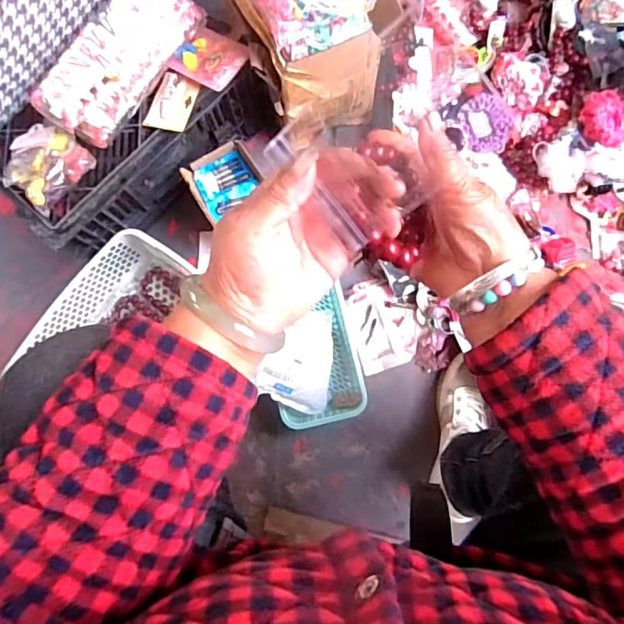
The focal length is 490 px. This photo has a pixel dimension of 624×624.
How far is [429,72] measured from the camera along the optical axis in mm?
811

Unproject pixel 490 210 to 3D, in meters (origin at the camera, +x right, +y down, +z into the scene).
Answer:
(0.108, -0.062, 0.287)

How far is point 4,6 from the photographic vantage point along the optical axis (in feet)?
1.636

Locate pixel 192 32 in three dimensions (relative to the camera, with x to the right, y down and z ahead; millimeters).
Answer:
(-161, -379, 629)

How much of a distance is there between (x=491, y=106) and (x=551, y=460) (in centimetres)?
70.9

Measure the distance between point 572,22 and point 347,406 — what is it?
0.740 meters

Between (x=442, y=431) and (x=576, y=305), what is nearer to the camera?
(x=576, y=305)

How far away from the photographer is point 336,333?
31.40 inches

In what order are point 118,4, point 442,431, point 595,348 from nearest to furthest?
point 595,348, point 118,4, point 442,431

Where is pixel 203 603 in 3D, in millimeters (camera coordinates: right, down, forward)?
(-51, 136, 250)

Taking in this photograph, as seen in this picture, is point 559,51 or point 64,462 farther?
point 559,51

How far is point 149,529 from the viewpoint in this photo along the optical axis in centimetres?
27.8

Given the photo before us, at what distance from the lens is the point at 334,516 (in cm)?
78.0

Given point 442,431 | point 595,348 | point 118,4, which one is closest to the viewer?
point 595,348

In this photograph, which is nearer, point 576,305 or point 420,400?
point 576,305

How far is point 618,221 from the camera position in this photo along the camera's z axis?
0.794 m

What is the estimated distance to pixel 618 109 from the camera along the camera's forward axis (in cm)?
75.9

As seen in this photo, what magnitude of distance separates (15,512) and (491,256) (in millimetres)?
290

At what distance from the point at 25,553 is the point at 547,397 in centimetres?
28.0

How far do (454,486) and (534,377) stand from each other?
437mm

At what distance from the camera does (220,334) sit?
29.7cm

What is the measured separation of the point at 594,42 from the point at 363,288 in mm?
575

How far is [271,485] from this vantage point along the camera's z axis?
2.598ft
